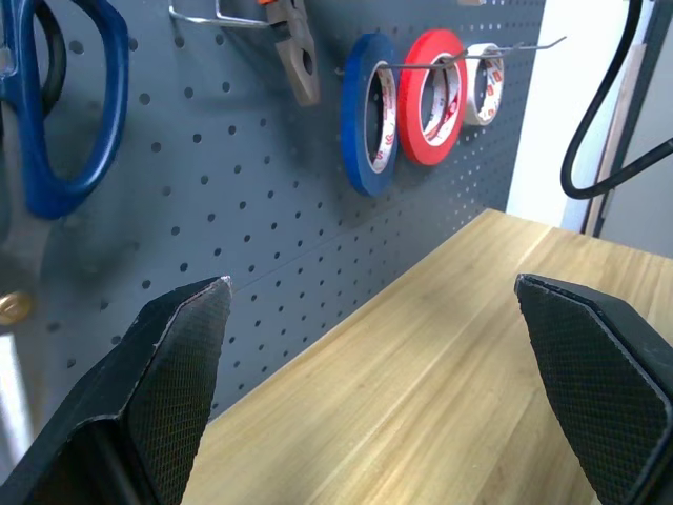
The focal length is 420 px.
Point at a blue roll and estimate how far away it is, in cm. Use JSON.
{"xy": [370, 176], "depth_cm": 33.5}
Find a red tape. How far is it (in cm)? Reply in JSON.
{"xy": [426, 147], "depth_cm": 40.2}
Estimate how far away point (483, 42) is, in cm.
47.3
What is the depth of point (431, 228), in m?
0.510
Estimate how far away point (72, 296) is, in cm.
20.5
